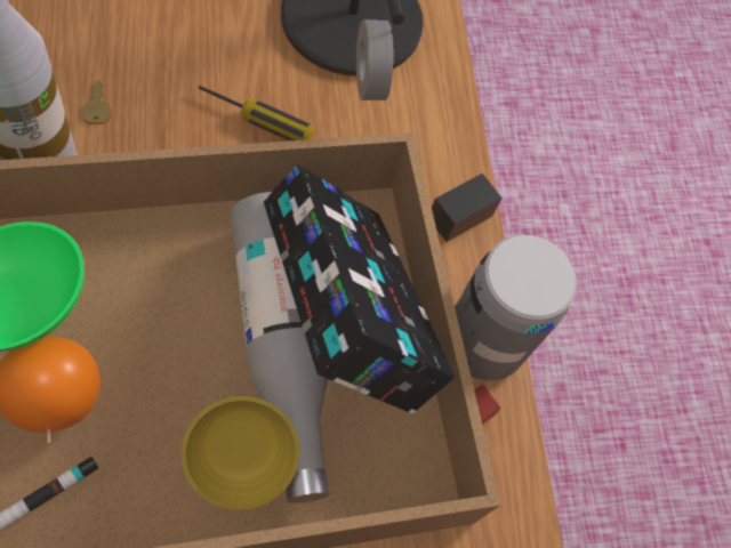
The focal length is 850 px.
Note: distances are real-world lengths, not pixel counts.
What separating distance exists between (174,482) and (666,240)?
1.42 meters

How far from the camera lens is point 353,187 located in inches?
29.03

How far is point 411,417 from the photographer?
0.66 m

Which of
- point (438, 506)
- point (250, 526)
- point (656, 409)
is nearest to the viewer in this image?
point (438, 506)

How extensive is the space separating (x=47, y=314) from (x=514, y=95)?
1.48 meters

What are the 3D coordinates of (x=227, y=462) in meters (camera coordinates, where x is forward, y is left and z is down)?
(0.596, 0.097, 0.133)

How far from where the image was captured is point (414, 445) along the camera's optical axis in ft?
2.13

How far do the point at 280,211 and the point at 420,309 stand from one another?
127mm

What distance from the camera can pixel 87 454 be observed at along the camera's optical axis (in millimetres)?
614

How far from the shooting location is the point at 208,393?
64.6cm

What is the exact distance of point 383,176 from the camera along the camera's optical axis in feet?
2.39

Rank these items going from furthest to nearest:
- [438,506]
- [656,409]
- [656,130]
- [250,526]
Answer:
1. [656,130]
2. [656,409]
3. [250,526]
4. [438,506]

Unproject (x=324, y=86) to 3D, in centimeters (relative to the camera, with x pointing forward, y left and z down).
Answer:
(79.1, 3.8, -17.5)

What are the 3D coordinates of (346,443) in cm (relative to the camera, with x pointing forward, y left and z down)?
(64.4, 1.4, 12.8)

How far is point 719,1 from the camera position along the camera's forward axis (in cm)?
211.6

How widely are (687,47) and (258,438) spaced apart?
179.1cm

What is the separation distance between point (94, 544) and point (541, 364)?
1156 mm

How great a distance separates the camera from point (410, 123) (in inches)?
30.95

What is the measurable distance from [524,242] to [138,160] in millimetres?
295

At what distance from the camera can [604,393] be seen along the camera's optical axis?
5.285ft

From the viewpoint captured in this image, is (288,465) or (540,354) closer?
(288,465)

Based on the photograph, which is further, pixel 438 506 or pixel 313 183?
pixel 313 183

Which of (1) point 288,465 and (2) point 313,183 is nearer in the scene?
(1) point 288,465
